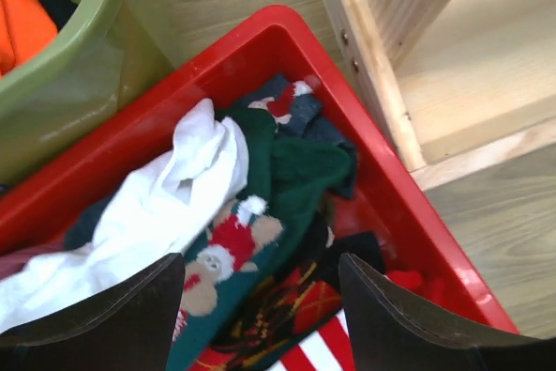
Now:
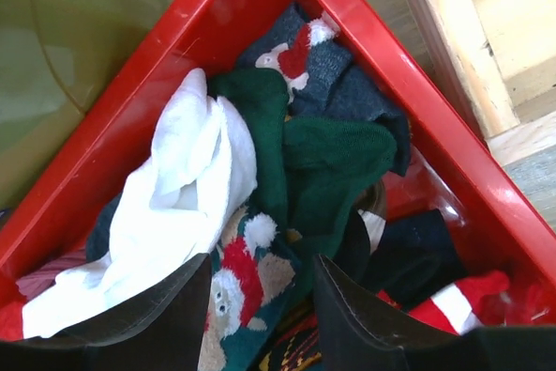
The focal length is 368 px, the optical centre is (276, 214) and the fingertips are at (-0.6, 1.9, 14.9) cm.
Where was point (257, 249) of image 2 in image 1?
[252, 216]
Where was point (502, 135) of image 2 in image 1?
[416, 171]
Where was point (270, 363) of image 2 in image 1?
[243, 326]
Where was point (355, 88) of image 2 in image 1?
[323, 128]
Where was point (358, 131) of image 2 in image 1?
[326, 150]
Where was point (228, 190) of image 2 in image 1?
[231, 177]
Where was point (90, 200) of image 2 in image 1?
[78, 199]
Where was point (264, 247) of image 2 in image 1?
[259, 214]
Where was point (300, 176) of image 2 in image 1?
[278, 184]
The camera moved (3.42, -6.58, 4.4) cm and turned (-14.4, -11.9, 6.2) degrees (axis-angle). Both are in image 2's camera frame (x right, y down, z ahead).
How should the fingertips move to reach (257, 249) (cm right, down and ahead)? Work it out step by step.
In image 1: (252, 216)
Lens distortion: small
Without the rotation = (252, 216) rotated by (14.4, 11.9, -6.2) degrees = (325, 120)
Shift in y = 120 − 249 = -129 px
Pixels from centre = 120 − 214 = -94 px
Depth = (focal length × move down − pixels from centre × move ahead) / shift = (368 × (-6.58) − (-94) × 4.4) / (-129) = (-2421.44 − (-413.6)) / (-129) = -2007.84 / (-129) = 15.6 cm
Right of the camera = (x − centre x) × depth / focal length = (257 − 276) × 15.6 / 368 = -0.8 cm
Down from the camera = (y − centre y) × depth / focal length = (249 − 214) × 15.6 / 368 = 1.5 cm
From the fingertips = (right, down, depth) − fingertips = (-0.8, 1.5, 15.6) − (-0.6, 1.9, 14.9) = (-0.2, -0.4, 0.7) cm
Would the fingertips close on that exact spot? maybe
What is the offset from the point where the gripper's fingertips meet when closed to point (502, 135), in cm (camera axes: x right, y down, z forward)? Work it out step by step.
In image 1: (416, 171)
Lens distortion: small
Without the rotation = (416, 171) rotated by (14.4, 11.9, -6.2) degrees = (515, 38)
Shift in y = 38 − 135 = -97 px
Pixels from centre = 38 − 214 = -176 px
Depth = (focal length × move down − pixels from centre × move ahead) / shift = (368 × (-6.58) − (-176) × 4.4) / (-97) = (-2421.44 − (-774.4)) / (-97) = -1647.04 / (-97) = 17.0 cm
Right of the camera ≈ 10.6 cm
Down from the camera ≈ -3.7 cm
From the fingertips = (right, down, depth) − fingertips = (10.6, -3.7, 17.0) − (-0.6, 1.9, 14.9) = (11.2, -5.6, 2.1) cm
Would the fingertips close on that exact spot? no
